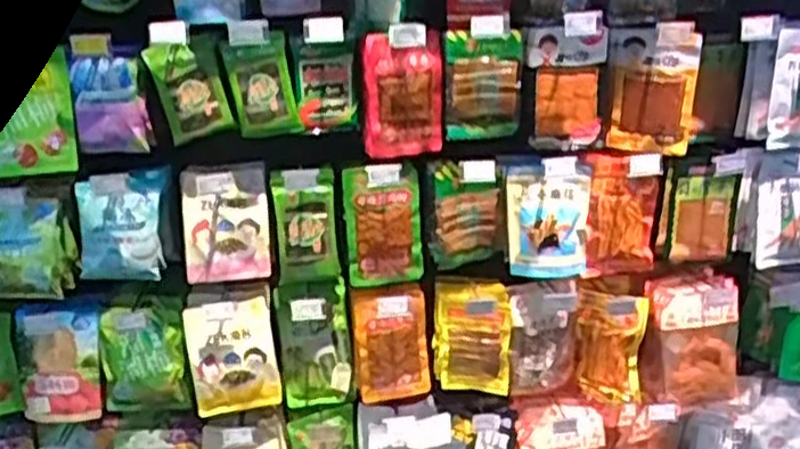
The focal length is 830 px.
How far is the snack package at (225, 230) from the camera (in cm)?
186.9
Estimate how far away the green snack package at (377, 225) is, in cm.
190.5
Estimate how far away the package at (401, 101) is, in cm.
181.1
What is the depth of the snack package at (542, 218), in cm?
193.7
